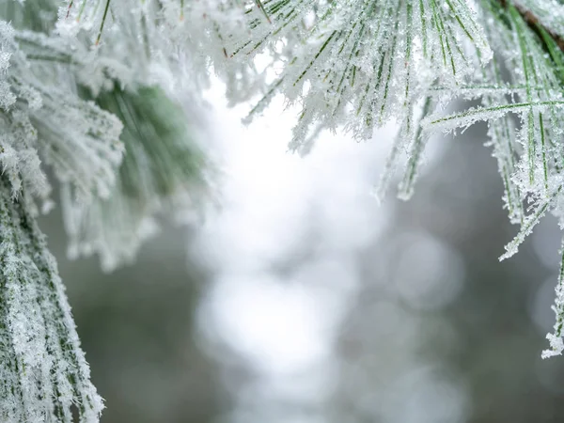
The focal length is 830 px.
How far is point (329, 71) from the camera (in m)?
0.27
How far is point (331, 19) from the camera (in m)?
0.27
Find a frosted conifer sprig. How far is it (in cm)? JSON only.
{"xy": [139, 179], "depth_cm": 41.4}
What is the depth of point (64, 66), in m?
0.34
